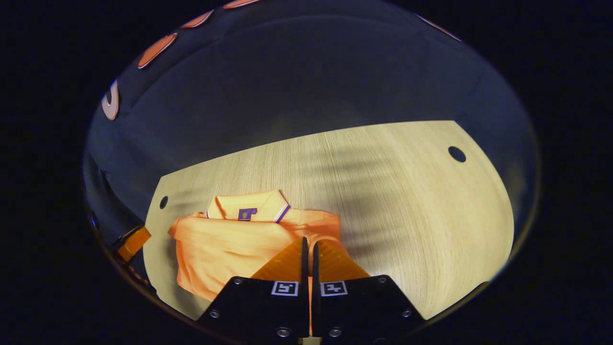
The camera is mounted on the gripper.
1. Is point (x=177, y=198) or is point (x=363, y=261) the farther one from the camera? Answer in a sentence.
Looking at point (x=177, y=198) and point (x=363, y=261), the one further back is point (x=177, y=198).
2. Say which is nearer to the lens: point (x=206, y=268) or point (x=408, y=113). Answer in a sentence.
In the comparison between point (x=206, y=268) and point (x=408, y=113), the closer to the camera is point (x=206, y=268).
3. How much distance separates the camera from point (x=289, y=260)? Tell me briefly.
The scene depth at point (x=289, y=260) is 101mm.
